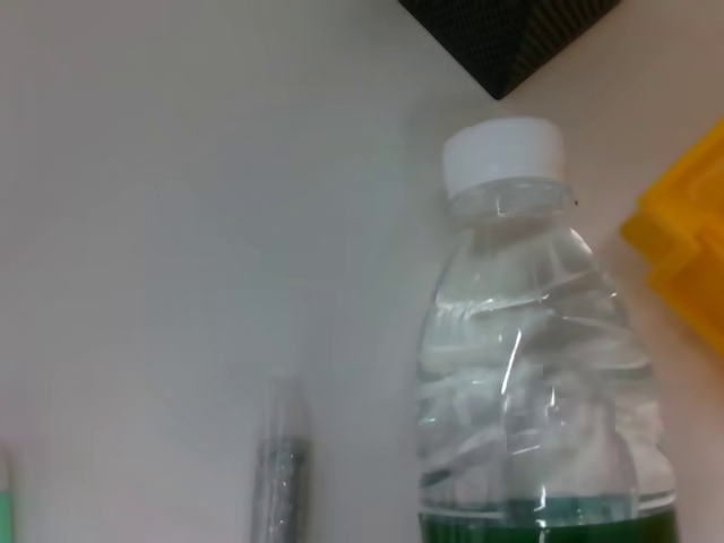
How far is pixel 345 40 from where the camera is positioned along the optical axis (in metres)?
0.226

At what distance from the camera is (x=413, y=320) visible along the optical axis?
204 millimetres

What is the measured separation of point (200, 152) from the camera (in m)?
0.218

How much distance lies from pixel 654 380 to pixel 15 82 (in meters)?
0.218

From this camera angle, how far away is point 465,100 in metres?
0.220

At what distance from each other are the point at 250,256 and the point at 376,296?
0.041 m

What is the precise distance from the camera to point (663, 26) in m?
0.225

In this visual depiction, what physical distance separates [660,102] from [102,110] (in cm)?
17.8

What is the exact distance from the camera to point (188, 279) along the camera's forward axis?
0.208 meters

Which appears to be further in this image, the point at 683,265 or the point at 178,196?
the point at 178,196

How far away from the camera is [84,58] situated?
226 mm

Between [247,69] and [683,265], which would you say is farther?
[247,69]

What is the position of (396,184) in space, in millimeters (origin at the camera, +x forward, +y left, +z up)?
(214, -8, 28)

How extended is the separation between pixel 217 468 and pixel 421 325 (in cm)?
7.1

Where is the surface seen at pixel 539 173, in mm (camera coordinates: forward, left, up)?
(181, -45, 26)

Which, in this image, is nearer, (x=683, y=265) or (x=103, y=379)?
(x=683, y=265)

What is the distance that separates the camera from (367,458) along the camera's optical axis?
0.641ft

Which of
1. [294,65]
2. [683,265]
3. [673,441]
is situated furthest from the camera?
[294,65]

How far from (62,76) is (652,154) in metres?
0.190

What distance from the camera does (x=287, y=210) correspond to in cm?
21.3

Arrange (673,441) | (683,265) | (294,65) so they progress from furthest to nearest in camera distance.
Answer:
1. (294,65)
2. (673,441)
3. (683,265)

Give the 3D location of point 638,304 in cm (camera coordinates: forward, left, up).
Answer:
(20.4, -7.9, -0.9)
